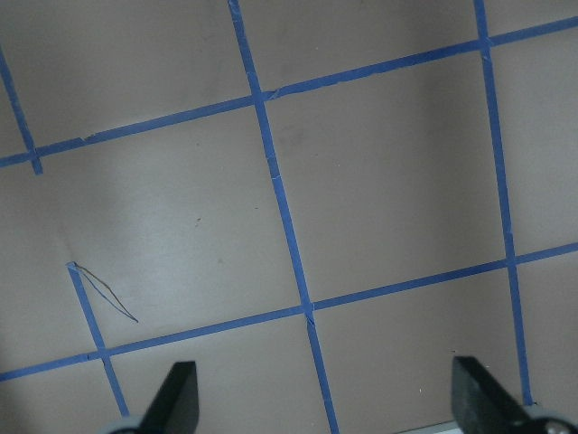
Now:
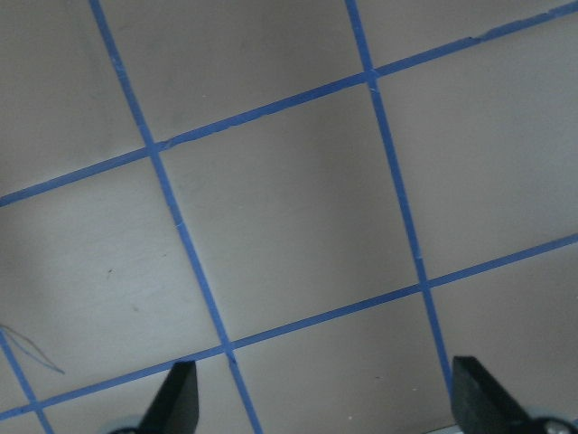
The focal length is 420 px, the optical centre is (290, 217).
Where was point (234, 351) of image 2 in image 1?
[313, 312]
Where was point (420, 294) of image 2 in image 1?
[505, 270]
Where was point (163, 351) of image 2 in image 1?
[240, 306]
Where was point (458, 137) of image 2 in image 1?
[563, 113]
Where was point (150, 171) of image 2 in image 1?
[253, 120]
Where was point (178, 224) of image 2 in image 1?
[273, 177]
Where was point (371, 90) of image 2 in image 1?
[483, 59]
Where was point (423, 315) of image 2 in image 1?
[505, 291]
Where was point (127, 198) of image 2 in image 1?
[226, 146]
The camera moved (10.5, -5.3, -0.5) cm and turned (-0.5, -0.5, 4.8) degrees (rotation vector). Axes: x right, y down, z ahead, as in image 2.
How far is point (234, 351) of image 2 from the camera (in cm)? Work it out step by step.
Same point in image 1: (313, 312)
Lens distortion: small
With the camera's turn undone = (313, 312) rotated by (0.5, 0.5, -4.8) degrees = (324, 306)
Disparity in x = 324 - 234 = 90 px
Pixels from centre = 324 - 290 = 34 px
Depth = (focal length * move right - pixels from centre * move ahead) / disparity = (420 * 10.5 - 34 * (-0.5)) / 90 = (4410 - (-17)) / 90 = 4427 / 90 = 49.2 cm
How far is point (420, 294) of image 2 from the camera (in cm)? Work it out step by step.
Same point in image 1: (505, 270)
Lens distortion: small
With the camera's turn undone = (505, 270) rotated by (0.5, 0.5, -4.8) degrees = (513, 248)
Disparity in x = 513 - 420 = 93 px
Pixels from centre = 513 - 290 = 223 px
Depth = (focal length * move right - pixels from centre * move ahead) / disparity = (420 * 10.5 - 223 * (-0.5)) / 93 = (4410 - (-111.5)) / 93 = 4521.5 / 93 = 48.6 cm
